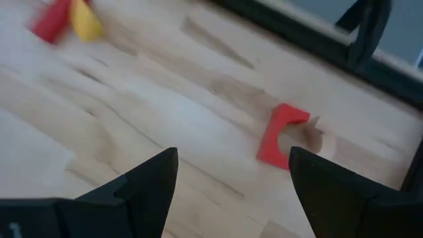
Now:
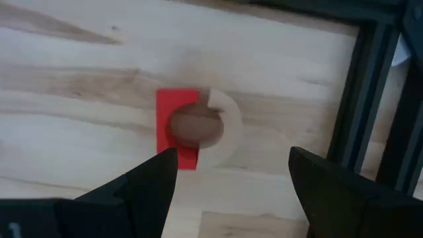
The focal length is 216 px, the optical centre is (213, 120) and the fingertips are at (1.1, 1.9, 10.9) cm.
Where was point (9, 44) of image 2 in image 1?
[187, 47]
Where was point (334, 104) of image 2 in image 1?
[403, 168]
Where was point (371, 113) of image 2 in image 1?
out of view
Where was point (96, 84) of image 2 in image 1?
[230, 89]
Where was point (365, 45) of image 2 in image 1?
out of view
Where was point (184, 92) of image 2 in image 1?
[300, 111]
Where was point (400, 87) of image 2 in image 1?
out of view
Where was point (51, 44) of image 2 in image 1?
[212, 55]
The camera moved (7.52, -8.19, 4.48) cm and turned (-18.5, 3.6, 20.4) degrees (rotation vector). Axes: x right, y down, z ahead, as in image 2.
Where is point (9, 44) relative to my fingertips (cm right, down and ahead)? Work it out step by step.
Match in image 1: (187, 47)
Lens distortion: small
With the camera's turn undone = (187, 47) rotated by (18.5, -3.6, -20.4) degrees = (125, -24)
Shift in x = 125 − 9 = 116 px
Pixels from centre = 125 − 213 = -88 px
Depth = (focal length × move right − pixels from centre × move ahead) ÷ shift = (216 × 7.52 − (-88) × 4.48) ÷ 116 = (1624.32 − (-394.24)) ÷ 116 = 2018.56 ÷ 116 = 17.4 cm
Right of the camera ≈ -16.7 cm
Down from the camera ≈ -6.1 cm
From the fingertips = (right, down, depth) − fingertips = (-16.7, -6.1, 17.4) − (1.1, 1.9, 10.9) = (-17.8, -8.0, 6.5) cm
Would the fingertips close on that exact spot? no
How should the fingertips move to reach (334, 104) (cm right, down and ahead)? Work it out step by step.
Match in image 1: (403, 168)
Lens distortion: small
With the camera's turn undone = (403, 168) rotated by (18.5, -3.6, -20.4) degrees = (378, 33)
Shift in y = 33 − 104 = -71 px
Pixels from centre = 33 − 120 = -87 px
Depth = (focal length × move down − pixels from centre × move ahead) ÷ shift = (216 × (-8.19) − (-87) × 4.48) ÷ (-71) = (-1769.04 − (-389.76)) ÷ (-71) = -1379.28 ÷ (-71) = 19.4 cm
Right of the camera = (x − centre x) × depth ÷ focal length = (334 − 213) × 19.4 ÷ 216 = 10.9 cm
Down from the camera = (y − centre y) × depth ÷ focal length = (104 − 120) × 19.4 ÷ 216 = -1.4 cm
From the fingertips = (right, down, depth) − fingertips = (10.9, -1.4, 19.4) − (1.1, 1.9, 10.9) = (9.8, -3.3, 8.5) cm
Would the fingertips close on that exact spot? no
